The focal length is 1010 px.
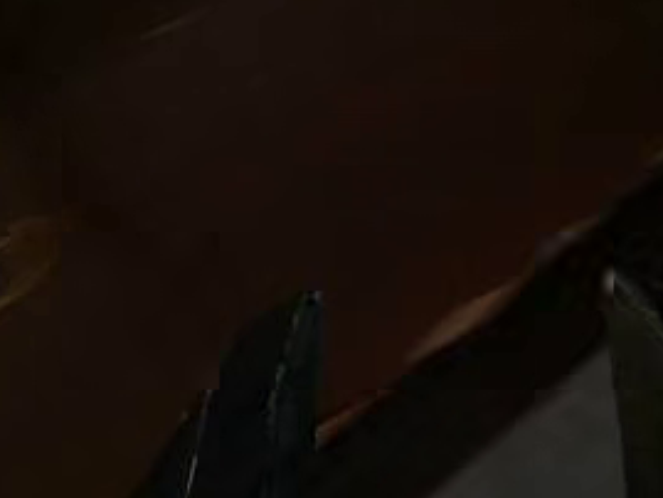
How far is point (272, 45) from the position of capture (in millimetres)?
412

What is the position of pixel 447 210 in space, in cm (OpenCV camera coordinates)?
(3.4, -1.1, 29.8)

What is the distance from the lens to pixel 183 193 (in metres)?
0.35

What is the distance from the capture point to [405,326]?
10.55 inches

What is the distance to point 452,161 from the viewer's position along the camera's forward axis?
31.6 centimetres

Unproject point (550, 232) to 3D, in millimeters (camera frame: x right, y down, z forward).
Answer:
(61, -4, 278)

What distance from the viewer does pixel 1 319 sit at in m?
0.33

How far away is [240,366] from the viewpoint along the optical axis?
3.89 inches

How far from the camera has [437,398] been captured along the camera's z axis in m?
0.27

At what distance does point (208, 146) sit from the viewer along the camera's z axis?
368 mm

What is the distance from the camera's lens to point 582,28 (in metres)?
0.35

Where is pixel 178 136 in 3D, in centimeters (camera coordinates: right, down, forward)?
(-5.7, -4.2, 38.1)
